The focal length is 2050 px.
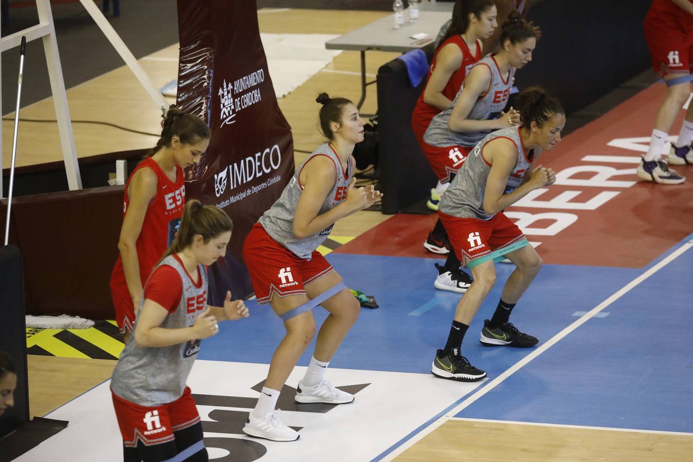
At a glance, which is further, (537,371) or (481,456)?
(537,371)

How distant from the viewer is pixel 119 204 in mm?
12375

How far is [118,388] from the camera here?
756 cm

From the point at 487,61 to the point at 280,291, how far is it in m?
3.94

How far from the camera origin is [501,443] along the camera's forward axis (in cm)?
949

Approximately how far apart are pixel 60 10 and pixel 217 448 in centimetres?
2588

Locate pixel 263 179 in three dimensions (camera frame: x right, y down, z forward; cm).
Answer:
(-55, -35, 1373)

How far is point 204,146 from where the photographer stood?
9.22 metres

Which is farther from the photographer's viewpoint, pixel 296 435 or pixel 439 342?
pixel 439 342

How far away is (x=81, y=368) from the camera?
11.5 metres

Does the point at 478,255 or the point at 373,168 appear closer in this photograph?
the point at 478,255

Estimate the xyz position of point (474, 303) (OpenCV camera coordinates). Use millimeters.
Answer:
(673, 380, 10812)

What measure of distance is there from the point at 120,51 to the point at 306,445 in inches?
163

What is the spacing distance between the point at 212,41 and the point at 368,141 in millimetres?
5763

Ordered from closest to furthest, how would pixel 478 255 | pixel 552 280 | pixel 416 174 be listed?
pixel 478 255 < pixel 552 280 < pixel 416 174

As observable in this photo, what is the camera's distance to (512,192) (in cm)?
1048

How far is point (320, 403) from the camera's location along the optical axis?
1044 cm

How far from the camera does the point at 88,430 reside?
1002 centimetres

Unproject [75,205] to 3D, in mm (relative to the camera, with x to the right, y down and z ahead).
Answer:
(-1640, -157, 12422)

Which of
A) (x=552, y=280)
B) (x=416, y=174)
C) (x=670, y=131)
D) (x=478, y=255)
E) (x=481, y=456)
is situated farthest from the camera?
(x=670, y=131)

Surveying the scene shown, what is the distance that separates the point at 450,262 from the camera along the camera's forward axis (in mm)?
13672

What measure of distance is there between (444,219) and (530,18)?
840cm

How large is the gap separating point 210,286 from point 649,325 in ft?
8.92
